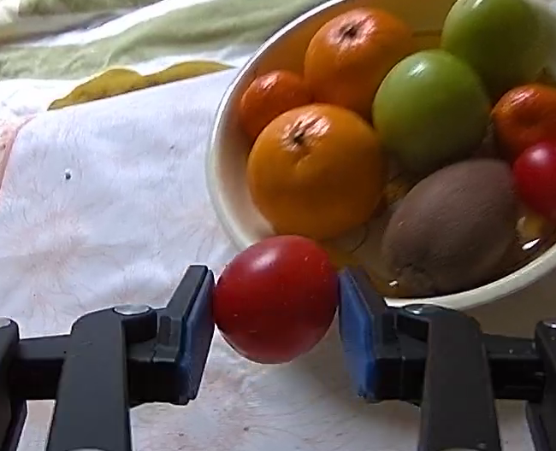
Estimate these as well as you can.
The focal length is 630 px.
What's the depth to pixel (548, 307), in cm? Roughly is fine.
25 centimeters
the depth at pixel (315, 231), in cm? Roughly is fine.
28 centimeters
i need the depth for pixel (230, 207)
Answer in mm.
288 millimeters
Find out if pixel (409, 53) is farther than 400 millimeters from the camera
Nope
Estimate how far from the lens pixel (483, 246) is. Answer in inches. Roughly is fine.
9 inches
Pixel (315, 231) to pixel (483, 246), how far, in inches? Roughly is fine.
3 inches
